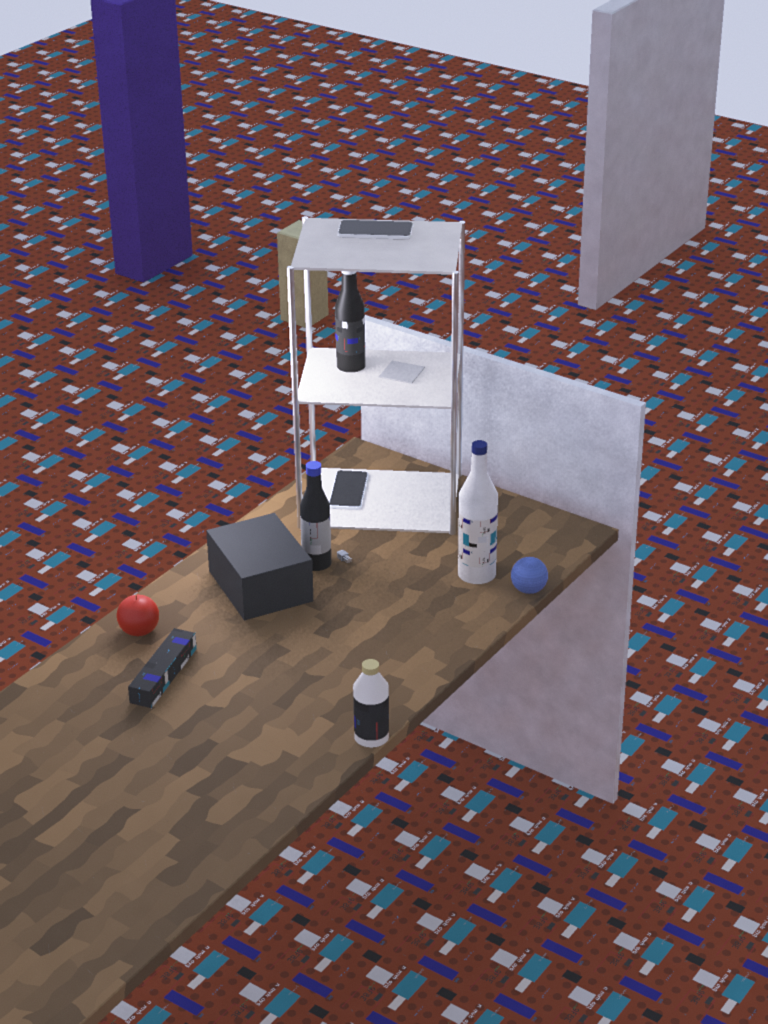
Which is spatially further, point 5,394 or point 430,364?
point 5,394

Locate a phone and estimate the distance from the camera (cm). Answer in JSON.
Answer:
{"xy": [375, 229], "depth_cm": 386.7}

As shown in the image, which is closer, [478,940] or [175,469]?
[478,940]

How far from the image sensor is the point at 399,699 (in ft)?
11.733

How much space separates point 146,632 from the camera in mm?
3725

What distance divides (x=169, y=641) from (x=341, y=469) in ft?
2.424

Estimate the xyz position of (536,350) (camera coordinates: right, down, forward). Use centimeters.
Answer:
(49.6, -52.5, 635.7)

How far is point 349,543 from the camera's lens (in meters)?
4.013

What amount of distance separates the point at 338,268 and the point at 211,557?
0.631 metres

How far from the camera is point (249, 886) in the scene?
14.019ft

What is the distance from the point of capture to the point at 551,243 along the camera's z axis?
7.046 meters

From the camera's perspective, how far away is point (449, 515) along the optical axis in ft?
13.414

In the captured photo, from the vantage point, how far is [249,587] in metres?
3.752

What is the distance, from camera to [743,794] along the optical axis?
4.513 meters

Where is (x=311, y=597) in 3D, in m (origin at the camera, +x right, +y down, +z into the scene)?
(-0.142, 0.168, 3.832)

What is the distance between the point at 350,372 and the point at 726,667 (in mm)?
1472

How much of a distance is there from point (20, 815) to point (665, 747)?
6.099 feet
